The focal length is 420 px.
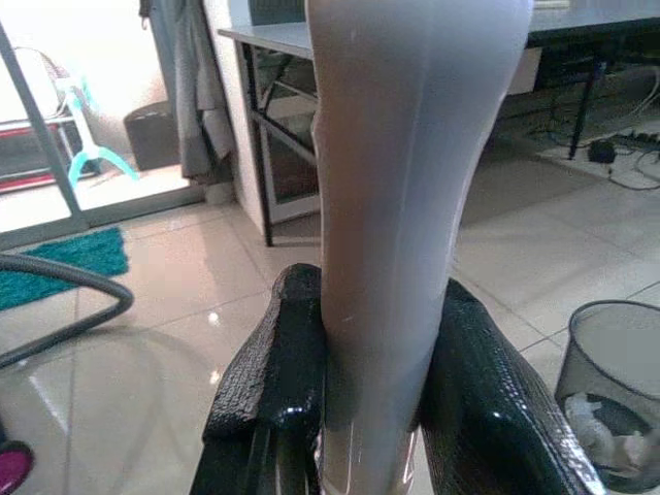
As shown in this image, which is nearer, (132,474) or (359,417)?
(359,417)

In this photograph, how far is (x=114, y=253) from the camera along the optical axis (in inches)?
52.31

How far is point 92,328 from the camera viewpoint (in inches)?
41.55

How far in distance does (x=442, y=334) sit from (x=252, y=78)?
3.645 feet

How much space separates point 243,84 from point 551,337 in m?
0.978

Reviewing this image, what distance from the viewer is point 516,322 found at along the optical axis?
998 mm

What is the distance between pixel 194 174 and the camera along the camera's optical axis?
1401 mm

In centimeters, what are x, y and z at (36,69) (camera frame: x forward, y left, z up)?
(126.9, 89.6, 54.2)

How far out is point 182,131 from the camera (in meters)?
1.350

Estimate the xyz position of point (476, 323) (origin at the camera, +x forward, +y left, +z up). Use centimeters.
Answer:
(6.7, -2.3, -1.2)

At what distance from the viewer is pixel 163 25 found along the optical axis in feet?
4.264

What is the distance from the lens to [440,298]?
0.212 feet

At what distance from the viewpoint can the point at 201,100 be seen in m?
1.308

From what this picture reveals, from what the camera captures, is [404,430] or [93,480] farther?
[93,480]

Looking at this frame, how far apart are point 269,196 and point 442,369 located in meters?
1.266

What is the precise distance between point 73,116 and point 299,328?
162.2cm

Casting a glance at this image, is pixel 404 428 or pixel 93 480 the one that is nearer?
pixel 404 428
